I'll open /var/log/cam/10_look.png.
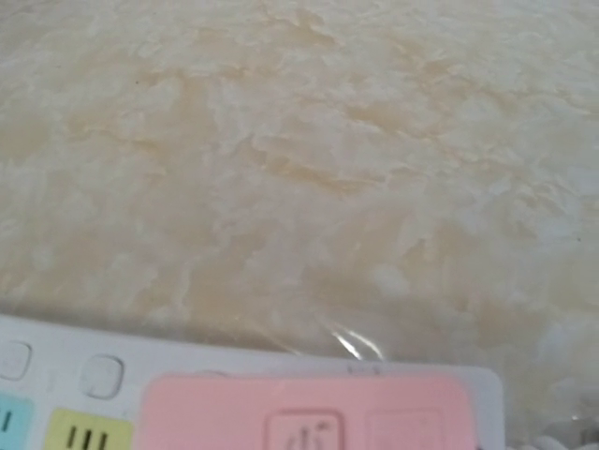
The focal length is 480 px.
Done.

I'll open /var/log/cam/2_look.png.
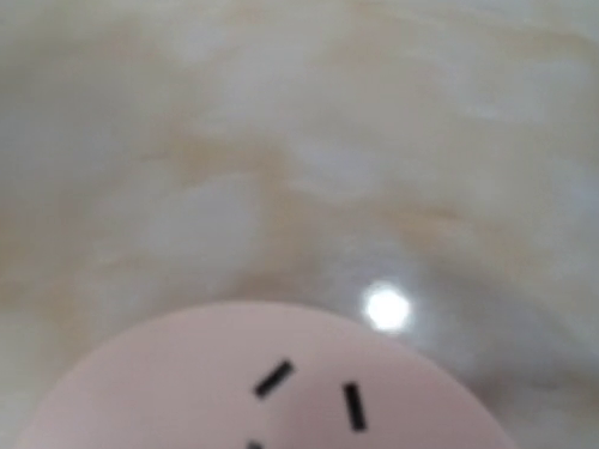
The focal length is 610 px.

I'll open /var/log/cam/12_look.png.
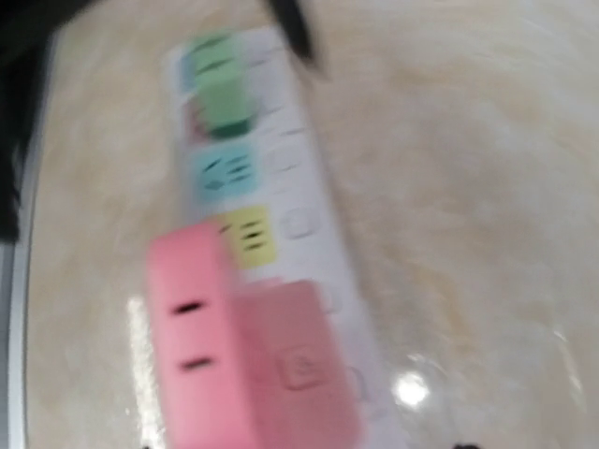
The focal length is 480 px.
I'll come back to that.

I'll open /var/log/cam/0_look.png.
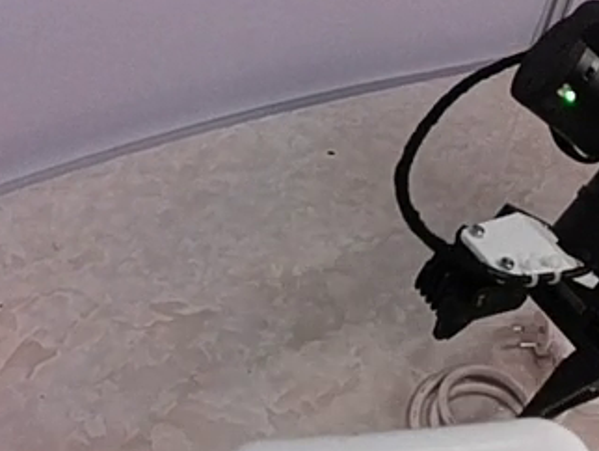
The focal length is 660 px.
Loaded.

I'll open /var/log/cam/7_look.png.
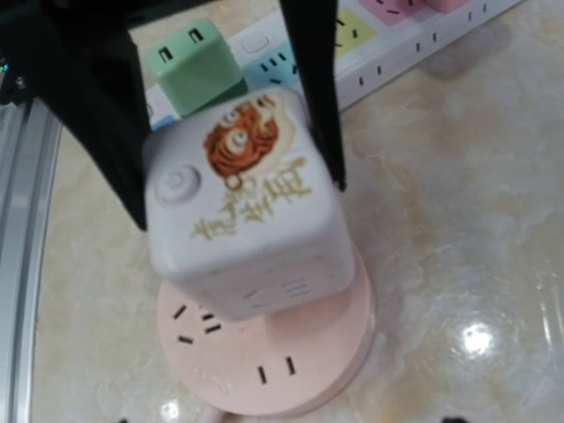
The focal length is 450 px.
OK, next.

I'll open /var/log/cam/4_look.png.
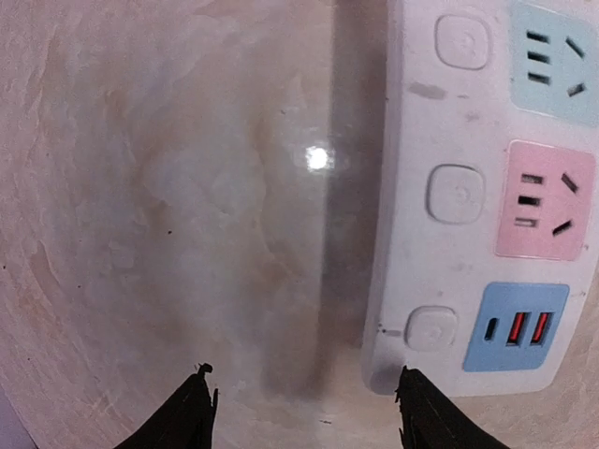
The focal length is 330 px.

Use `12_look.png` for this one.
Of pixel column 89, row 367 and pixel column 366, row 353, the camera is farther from pixel column 89, row 367.
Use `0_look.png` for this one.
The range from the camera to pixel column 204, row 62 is 0.66 m.
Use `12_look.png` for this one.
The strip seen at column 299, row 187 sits 0.25 m from the camera.
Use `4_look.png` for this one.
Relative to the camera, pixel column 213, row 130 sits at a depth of 0.12 m.
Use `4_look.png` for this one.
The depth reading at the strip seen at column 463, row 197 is 0.08 m.
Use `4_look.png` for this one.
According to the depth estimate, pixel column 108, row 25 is 0.12 m from the camera.
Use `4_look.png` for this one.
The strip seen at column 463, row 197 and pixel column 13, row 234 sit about 0.25 m from each other.
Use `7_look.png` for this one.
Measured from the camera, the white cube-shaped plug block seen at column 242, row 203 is 0.12 m away.
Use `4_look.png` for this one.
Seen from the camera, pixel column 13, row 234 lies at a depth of 0.16 m.
